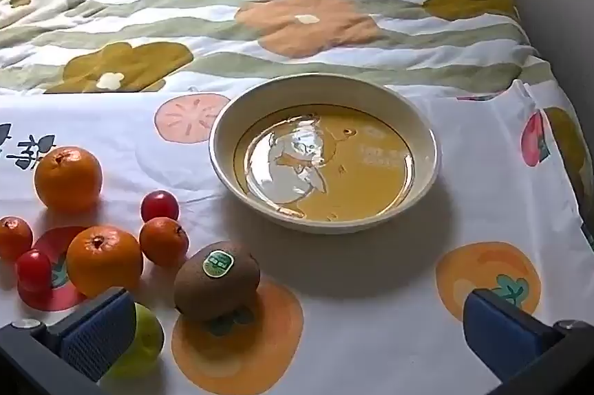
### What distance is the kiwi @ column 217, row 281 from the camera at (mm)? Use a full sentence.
The kiwi @ column 217, row 281 appears at a camera distance of 340 mm.

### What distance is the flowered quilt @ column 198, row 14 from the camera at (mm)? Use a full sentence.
The flowered quilt @ column 198, row 14 appears at a camera distance of 1043 mm.

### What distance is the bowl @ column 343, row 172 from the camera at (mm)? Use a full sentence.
The bowl @ column 343, row 172 appears at a camera distance of 457 mm.

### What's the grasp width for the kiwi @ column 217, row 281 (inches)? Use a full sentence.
A gripper closing on the kiwi @ column 217, row 281 needs an opening of about 2.5 in.

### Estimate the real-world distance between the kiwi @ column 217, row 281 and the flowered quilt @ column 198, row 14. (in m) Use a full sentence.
Measured in 3D, the distance from the kiwi @ column 217, row 281 to the flowered quilt @ column 198, row 14 is 0.830 m.

